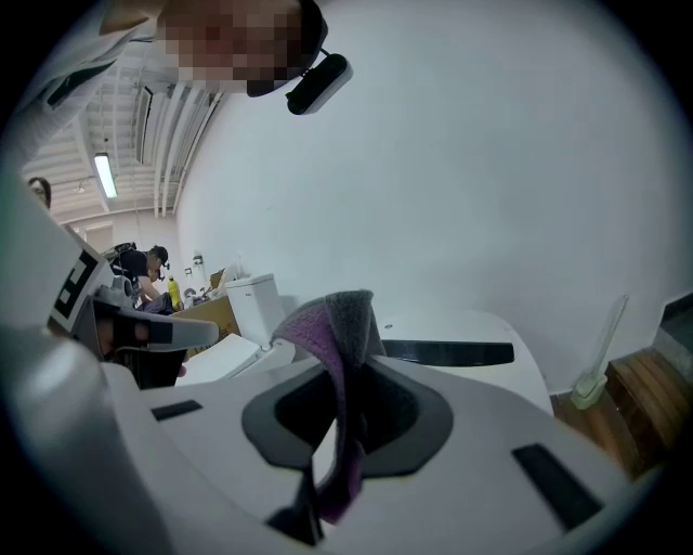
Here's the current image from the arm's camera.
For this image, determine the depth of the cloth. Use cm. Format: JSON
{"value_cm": 8.5}
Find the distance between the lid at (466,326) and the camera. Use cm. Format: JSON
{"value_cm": 31.9}
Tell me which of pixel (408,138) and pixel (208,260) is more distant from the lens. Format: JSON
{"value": "pixel (208,260)"}
